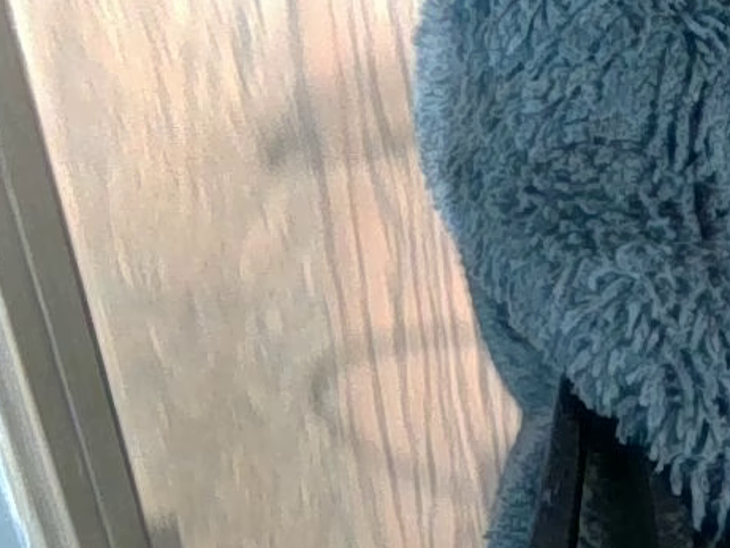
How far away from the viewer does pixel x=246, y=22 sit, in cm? Somewhere near 46.6 cm.
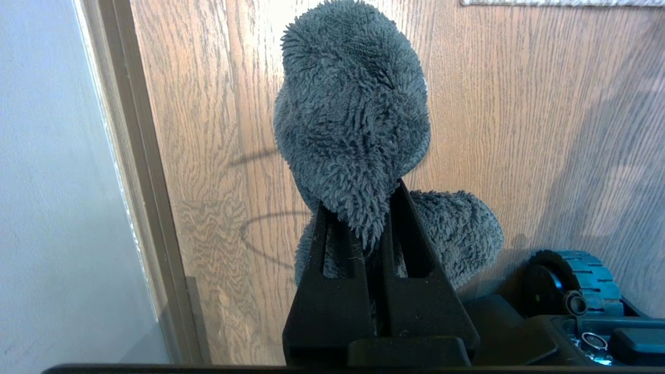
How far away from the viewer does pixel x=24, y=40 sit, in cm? Somewhere near 29.1 cm.
